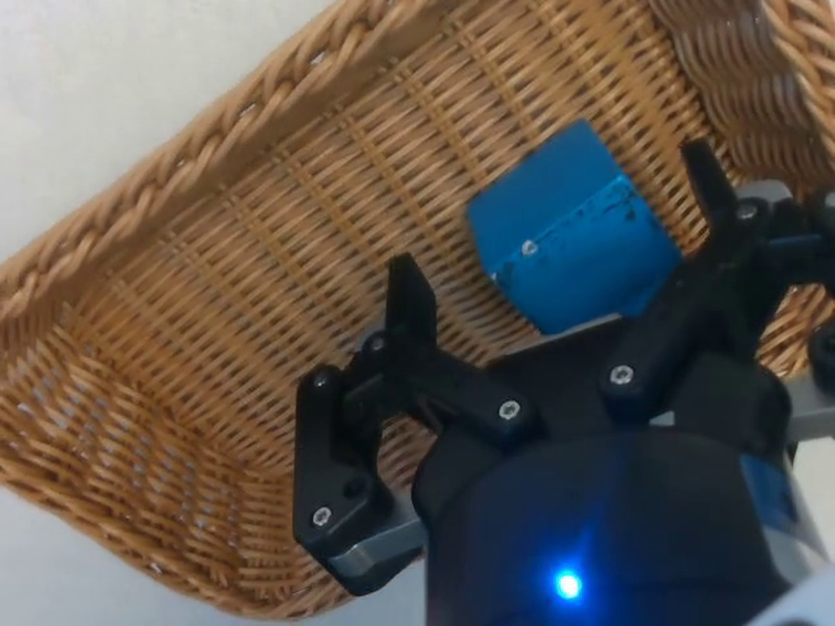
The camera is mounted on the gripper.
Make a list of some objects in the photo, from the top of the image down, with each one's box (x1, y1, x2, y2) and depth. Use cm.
brown wicker basket: [0, 0, 835, 618]; 30.8 cm
blue block: [468, 121, 681, 334]; 23.5 cm

